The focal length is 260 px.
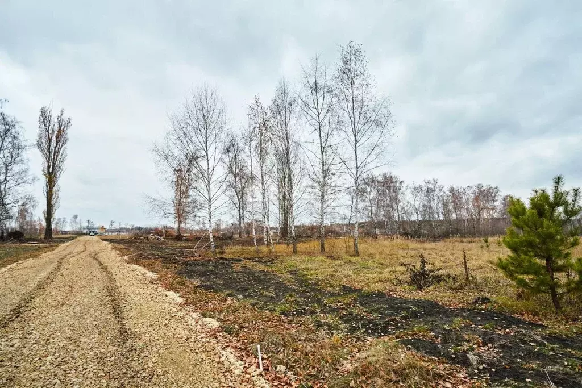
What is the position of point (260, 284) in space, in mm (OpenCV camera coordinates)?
(-1169, 3410, 9742)

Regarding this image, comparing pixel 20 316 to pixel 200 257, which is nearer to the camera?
pixel 20 316

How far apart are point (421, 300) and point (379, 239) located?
1749 centimetres

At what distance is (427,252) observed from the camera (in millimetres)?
17641

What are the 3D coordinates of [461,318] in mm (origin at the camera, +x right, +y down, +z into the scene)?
(4018, 2942, 6074)

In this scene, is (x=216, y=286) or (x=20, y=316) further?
(x=216, y=286)

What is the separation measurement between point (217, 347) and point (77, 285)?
6.83m

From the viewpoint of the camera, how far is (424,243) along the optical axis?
23.6 meters

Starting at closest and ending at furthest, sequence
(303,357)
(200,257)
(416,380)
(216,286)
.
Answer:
(416,380), (303,357), (216,286), (200,257)

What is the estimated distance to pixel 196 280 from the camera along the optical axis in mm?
10156

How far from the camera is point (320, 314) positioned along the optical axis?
6.57 meters

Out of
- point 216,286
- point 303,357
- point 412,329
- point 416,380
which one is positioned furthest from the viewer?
point 216,286

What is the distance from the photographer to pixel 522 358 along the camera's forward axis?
4.27 metres

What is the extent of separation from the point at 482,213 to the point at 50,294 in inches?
2648

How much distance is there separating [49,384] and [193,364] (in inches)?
75.9

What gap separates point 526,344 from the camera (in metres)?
4.73

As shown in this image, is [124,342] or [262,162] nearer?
[124,342]

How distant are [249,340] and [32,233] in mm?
71294

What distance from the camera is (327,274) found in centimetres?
1102

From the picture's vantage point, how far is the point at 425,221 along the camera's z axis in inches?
1965

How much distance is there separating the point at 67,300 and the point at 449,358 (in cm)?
930

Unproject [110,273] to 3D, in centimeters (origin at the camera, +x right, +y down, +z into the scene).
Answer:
(-748, 330, 1070)

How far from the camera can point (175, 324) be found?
5996 mm
